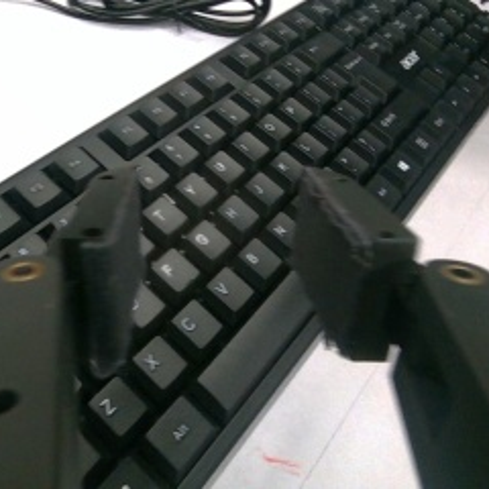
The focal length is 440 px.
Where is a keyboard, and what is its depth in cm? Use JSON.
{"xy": [353, 90], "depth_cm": 23.5}
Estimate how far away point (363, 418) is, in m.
0.166
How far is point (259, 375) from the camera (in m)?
0.151
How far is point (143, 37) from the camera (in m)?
0.263
